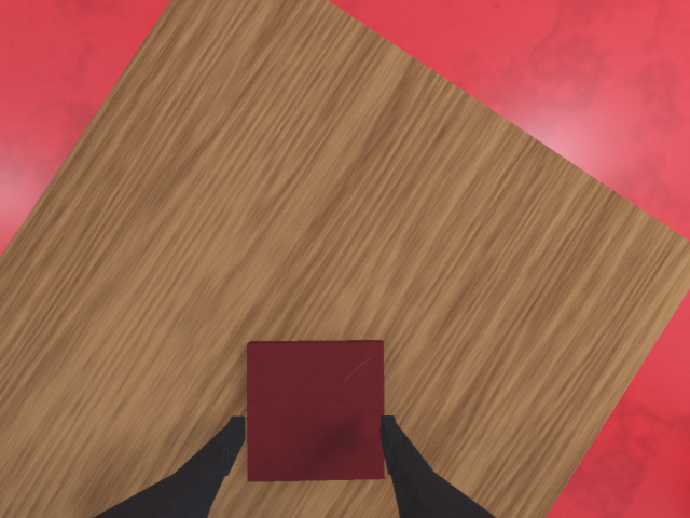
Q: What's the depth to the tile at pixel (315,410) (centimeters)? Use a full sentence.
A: The tile at pixel (315,410) appears at a camera distance of 17.1 cm.
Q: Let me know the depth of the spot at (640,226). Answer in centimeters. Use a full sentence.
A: The picture puts the spot at (640,226) at a depth of 18.2 cm.
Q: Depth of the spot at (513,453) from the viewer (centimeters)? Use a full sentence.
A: Seen from the camera, the spot at (513,453) lies at a depth of 18.0 cm.
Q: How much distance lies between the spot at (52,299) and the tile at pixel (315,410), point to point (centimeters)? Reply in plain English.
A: Straight-line distance, the spot at (52,299) to the tile at pixel (315,410): 14.0 cm.
